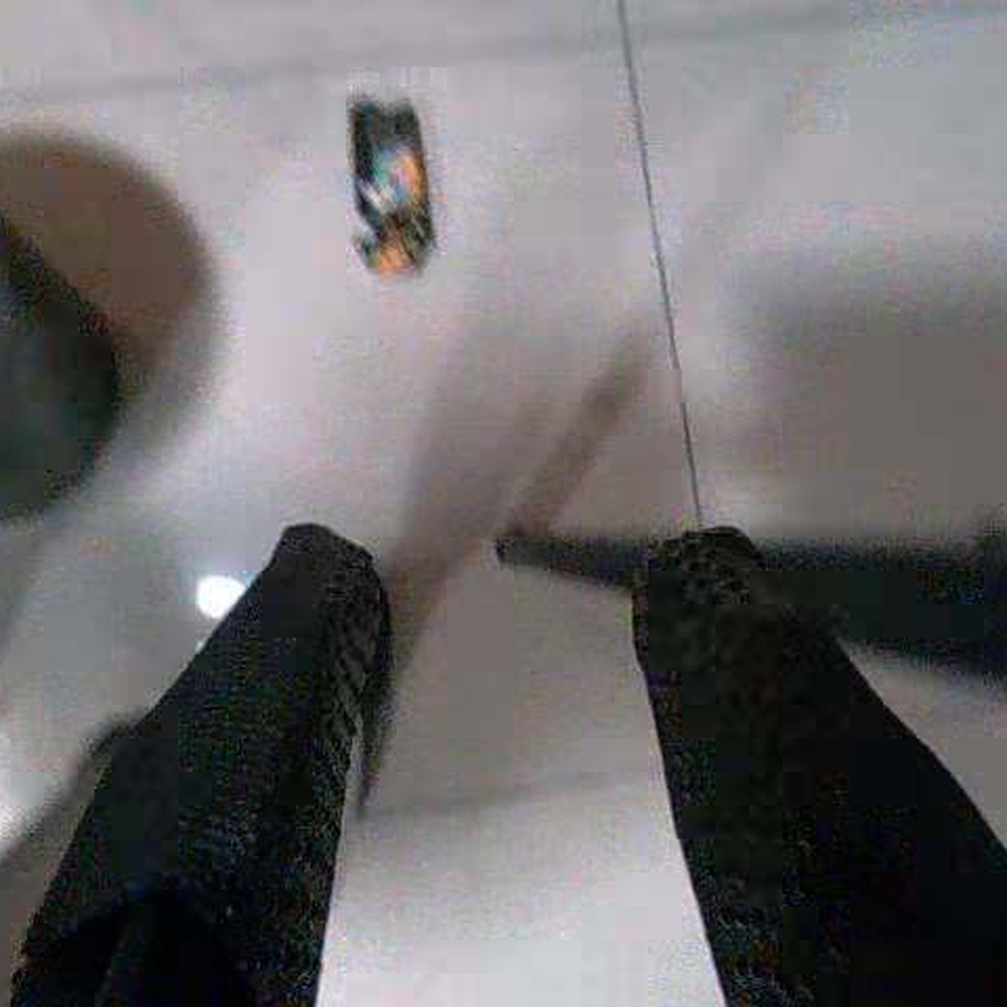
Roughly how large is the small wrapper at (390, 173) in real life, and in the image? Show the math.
Actual size ≈ 12.6 cm
Opposite edges: (385, 102), (398, 275)
Apparent size = √((398 - 385)² + (275 - 102)²) = 173 px
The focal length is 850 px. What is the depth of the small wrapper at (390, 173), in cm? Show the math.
Depth = focal length × actual size / apparent size = 850 × 12.6 / 173 = 61.9 cm
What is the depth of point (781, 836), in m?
0.064
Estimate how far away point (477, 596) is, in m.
0.622
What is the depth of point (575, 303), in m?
0.635
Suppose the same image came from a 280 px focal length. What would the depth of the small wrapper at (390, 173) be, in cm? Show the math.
Depth = focal length × actual size / apparent size = 280 × 12.6 / 173 = 20.4 cm
